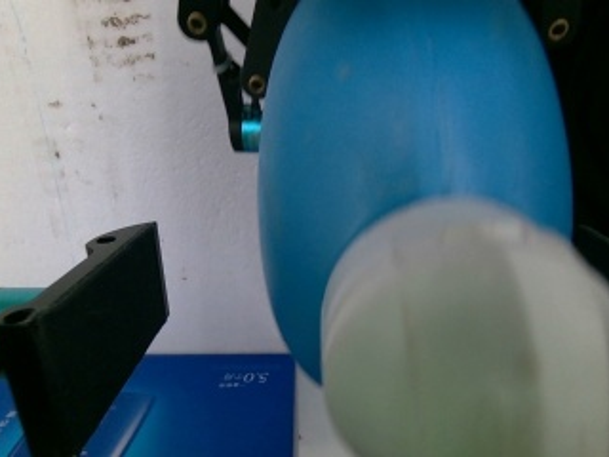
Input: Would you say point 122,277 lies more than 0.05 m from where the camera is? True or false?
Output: true
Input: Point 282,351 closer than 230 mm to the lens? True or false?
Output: false
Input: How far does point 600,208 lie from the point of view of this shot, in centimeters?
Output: approximately 34 cm
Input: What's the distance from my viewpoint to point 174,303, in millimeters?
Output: approximately 308 mm
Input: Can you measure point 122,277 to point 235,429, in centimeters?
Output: approximately 20 cm
